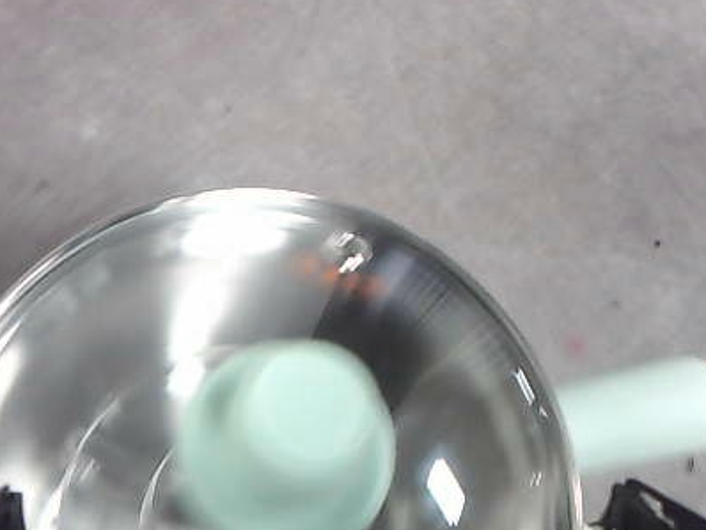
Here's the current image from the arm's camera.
- the knob near x=286, y=449 distance from lens: 154 mm
- closest to lens, the spot at x=16, y=364 or the spot at x=682, y=222: the spot at x=16, y=364
- the spot at x=329, y=506 depth estimate: 166 mm
- the spot at x=408, y=61 z-depth: 477 mm
- viewer distance to the spot at x=405, y=174: 436 mm
- sensor-to-spot at x=366, y=206 distance: 419 mm
- the spot at x=495, y=7 camera distance: 519 mm
